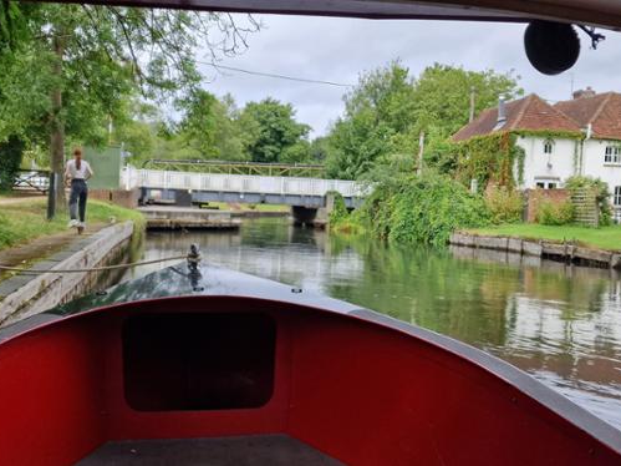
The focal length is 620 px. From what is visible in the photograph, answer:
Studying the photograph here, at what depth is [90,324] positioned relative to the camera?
2709 mm

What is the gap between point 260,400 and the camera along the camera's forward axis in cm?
306

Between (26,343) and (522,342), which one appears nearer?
(26,343)

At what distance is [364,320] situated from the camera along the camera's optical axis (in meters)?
2.73

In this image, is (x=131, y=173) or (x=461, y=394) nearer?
(x=461, y=394)

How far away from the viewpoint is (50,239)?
377 inches

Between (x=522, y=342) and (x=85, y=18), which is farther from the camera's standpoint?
(x=85, y=18)

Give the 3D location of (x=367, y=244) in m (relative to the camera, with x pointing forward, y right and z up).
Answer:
(25.98, 2.31, -0.49)

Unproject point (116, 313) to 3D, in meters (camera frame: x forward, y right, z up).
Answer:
(2.80, -0.90, -0.37)

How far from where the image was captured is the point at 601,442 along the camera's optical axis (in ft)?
5.40

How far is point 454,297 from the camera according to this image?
40.8 feet

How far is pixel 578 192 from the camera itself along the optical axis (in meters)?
25.6

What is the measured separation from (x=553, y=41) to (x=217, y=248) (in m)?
20.3

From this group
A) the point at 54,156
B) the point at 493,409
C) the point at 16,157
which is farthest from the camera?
the point at 16,157

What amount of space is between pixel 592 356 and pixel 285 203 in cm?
2701

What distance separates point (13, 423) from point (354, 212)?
33.1m

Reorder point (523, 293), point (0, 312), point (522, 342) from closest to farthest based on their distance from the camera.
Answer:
point (0, 312)
point (522, 342)
point (523, 293)

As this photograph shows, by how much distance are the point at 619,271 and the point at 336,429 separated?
16.1 m

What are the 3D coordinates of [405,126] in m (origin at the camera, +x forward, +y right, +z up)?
(48.15, 7.06, 8.06)

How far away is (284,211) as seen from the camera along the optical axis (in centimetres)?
5866

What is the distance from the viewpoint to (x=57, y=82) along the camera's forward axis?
43.8 feet

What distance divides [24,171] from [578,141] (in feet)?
82.3

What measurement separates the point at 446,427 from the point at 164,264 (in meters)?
13.3
